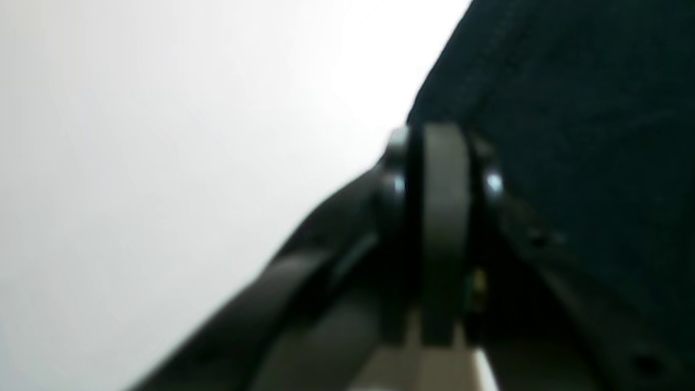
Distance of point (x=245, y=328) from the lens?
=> 67 millimetres
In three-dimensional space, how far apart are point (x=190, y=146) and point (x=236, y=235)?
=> 27 millimetres
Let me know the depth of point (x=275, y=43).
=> 148 millimetres
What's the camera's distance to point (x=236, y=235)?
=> 136 millimetres
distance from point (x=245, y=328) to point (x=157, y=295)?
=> 76 millimetres
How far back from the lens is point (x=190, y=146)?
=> 142 millimetres
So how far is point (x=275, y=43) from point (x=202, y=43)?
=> 19 millimetres
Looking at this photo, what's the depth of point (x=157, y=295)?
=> 134 millimetres
